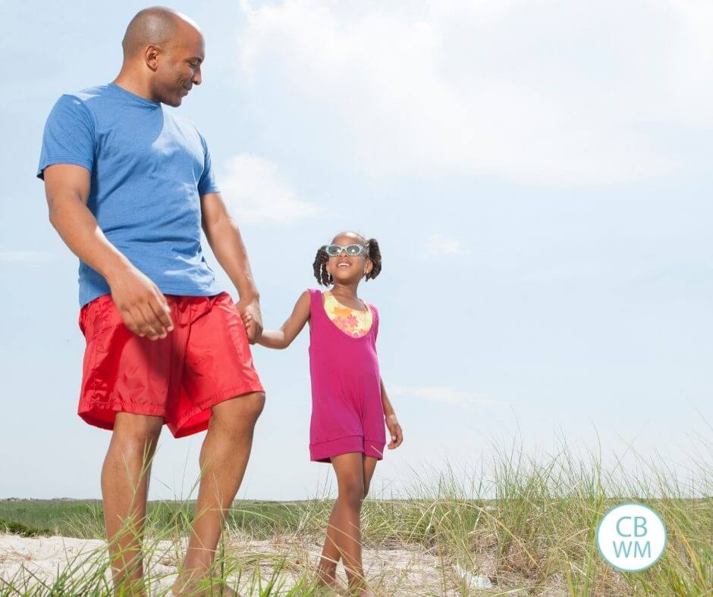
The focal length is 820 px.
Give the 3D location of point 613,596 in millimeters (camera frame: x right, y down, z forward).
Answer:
(1246, 1449, 3959)

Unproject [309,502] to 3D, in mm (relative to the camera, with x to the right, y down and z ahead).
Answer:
(-355, 1557, 6215)

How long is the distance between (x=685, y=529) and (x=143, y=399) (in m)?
2.80

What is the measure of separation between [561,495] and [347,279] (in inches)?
87.0

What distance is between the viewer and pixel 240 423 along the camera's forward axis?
309cm

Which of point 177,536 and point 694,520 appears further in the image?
point 694,520

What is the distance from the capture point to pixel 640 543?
3.06 metres

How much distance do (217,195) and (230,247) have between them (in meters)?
0.26

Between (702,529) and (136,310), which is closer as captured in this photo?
(136,310)

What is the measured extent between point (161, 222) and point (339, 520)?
5.56 ft

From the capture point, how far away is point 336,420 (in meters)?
4.04

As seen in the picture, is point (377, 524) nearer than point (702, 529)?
No

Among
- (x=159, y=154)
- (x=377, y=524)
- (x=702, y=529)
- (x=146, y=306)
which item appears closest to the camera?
(x=146, y=306)

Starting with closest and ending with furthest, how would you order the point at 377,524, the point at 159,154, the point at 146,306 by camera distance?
the point at 146,306 < the point at 159,154 < the point at 377,524

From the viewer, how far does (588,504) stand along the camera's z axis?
501 centimetres

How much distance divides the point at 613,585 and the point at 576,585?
0.22 metres

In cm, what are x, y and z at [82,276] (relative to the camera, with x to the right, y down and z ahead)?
(-104, -9, 310)

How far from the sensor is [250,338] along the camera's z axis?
11.0 ft

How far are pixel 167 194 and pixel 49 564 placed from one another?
2.63 m

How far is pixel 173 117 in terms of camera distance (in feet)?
11.1

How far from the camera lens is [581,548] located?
14.2 feet

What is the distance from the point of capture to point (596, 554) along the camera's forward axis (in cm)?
404

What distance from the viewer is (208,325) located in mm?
3094
